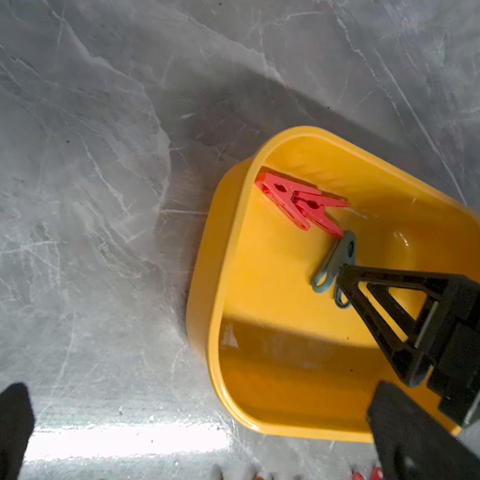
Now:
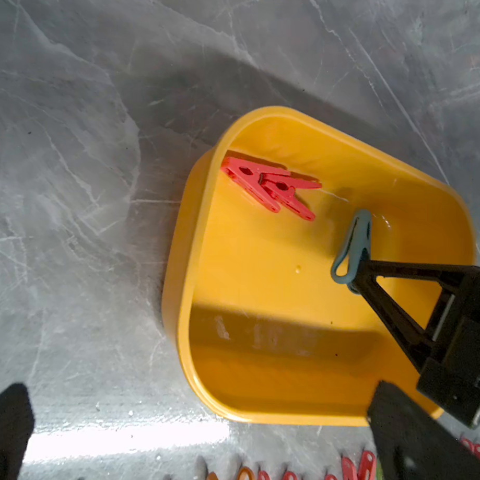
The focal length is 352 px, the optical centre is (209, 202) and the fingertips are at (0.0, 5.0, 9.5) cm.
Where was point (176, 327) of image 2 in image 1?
[206, 336]
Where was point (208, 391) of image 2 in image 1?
[233, 402]
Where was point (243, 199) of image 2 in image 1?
[274, 215]
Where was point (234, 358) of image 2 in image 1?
[253, 369]
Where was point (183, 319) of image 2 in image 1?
[213, 328]
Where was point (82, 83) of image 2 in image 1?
[118, 95]
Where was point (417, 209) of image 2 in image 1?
[436, 229]
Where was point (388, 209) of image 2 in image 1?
[407, 228]
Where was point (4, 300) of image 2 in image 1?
[37, 302]
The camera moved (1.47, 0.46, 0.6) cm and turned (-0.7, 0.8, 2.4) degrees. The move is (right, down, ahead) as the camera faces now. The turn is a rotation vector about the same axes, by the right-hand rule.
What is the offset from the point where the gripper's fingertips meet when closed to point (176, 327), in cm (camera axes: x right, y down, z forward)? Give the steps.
In image 1: (206, 336)
Lens distortion: small
Corrected for the turn = (206, 336) rotated by (0.7, -0.8, -2.4) degrees = (207, 331)
Disparity in x = 207 - 176 = 31 px
Pixels from centre = 207 - 209 = -2 px
Depth = (focal length · move right - pixels from centre · move ahead) / disparity = (352 · 1.47 - (-2) · 0.6) / 31 = (517.44 - (-1.2)) / 31 = 518.64 / 31 = 16.7 cm
Right of the camera ≈ -1.5 cm
Down from the camera ≈ 5.6 cm
Offset = (right, down, depth) - fingertips = (-1.5, 5.6, 16.7) - (0.0, 5.0, 9.5) = (-1.5, 0.6, 7.2) cm
Would closing now pinch that exact spot? no
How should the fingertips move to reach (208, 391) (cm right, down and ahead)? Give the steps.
In image 1: (233, 402)
Lens distortion: small
Corrected for the turn = (233, 402) rotated by (0.7, -0.8, -2.4) degrees = (236, 395)
Disparity in x = 236 - 208 = 28 px
Pixels from centre = 236 - 209 = 27 px
Depth = (focal length · move right - pixels from centre · move ahead) / disparity = (352 · 1.47 - 27 · 0.6) / 28 = (517.44 - 16.2) / 28 = 501.24 / 28 = 17.9 cm
Right of the camera ≈ 0.0 cm
Down from the camera ≈ 9.1 cm
Offset = (right, down, depth) - fingertips = (0.0, 9.1, 17.9) - (0.0, 5.0, 9.5) = (0.0, 4.1, 8.4) cm
Would closing now pinch that exact spot? no
